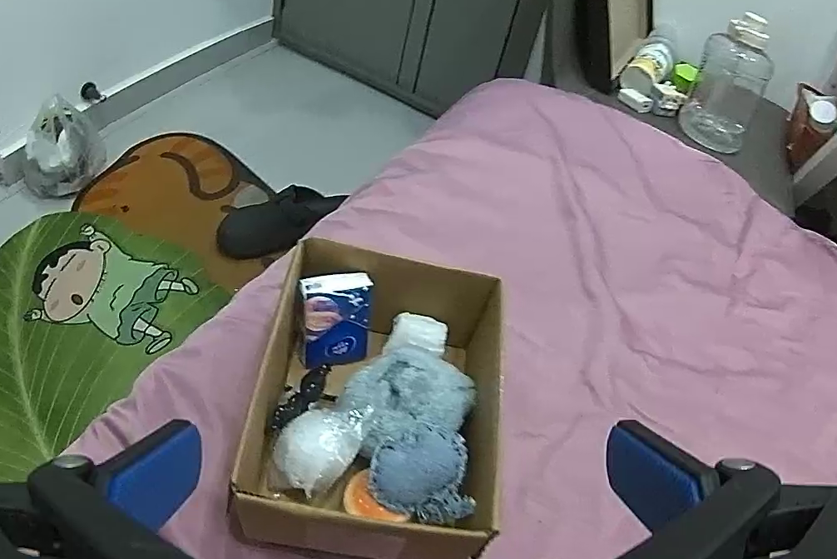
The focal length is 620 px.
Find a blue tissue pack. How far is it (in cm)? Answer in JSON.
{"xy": [336, 318], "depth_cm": 44.5}
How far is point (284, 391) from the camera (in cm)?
45.6
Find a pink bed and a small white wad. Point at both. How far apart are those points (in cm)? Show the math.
Pink bed: pixel (663, 264), depth ≈ 62.5 cm
Small white wad: pixel (418, 335), depth ≈ 46.6 cm
Gap across the image ≈ 27.3 cm
Depth gap = 62.5 − 46.6 = 15.9 cm
Distance = √(gap across the image² + depth gap²) = √(27.3² + 15.9²) = 31.6 cm
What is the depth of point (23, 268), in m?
1.02
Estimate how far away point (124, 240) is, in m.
1.11
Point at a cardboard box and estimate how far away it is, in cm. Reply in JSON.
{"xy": [369, 406], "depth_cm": 39.8}
